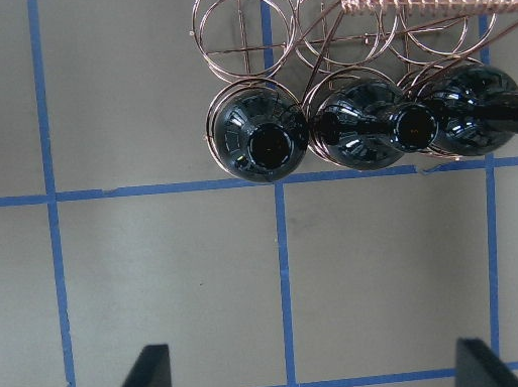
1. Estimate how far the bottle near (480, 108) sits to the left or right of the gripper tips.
right by 131 millimetres
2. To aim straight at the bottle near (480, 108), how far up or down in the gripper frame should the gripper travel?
up by 93 millimetres
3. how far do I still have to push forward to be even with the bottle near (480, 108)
174 millimetres
